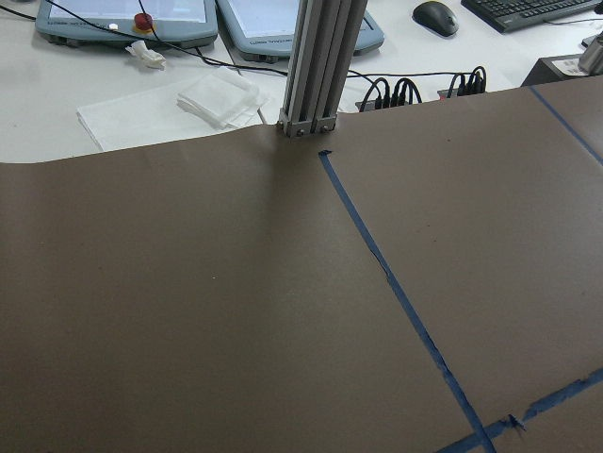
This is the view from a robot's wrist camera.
What is the distance between the camera and the spot at pixel (x=340, y=23) (meters)? Reply in plain English.
Along the camera's viewing axis, the spot at pixel (x=340, y=23) is 0.438 meters out.

Is the spot at pixel (x=393, y=94) at less than 0.4 meters from the camera? Return a boolean.
False

I want to know how far the spot at pixel (x=307, y=15) is from the camera. Measure in meters. Reply in plain English.
The depth at the spot at pixel (x=307, y=15) is 0.423 meters.

What's the spatial distance between the spot at pixel (x=393, y=94) and the spot at pixel (x=340, y=23) (meters)? Reply in plain English.
Measured point to point, the spot at pixel (x=393, y=94) and the spot at pixel (x=340, y=23) are 0.313 meters apart.

Does the camera see the spot at pixel (x=322, y=439) at a greater distance than the spot at pixel (x=236, y=151)? Return a boolean.
False

Depth of the spot at pixel (x=47, y=306) from the viewer (meters)? Reply in plain English.
The spot at pixel (x=47, y=306) sits 0.380 meters from the camera.

How far off is the spot at pixel (x=544, y=421) from whoever took this picture (meters)? Reply in plain English.
The camera sees the spot at pixel (x=544, y=421) at a depth of 0.391 meters.

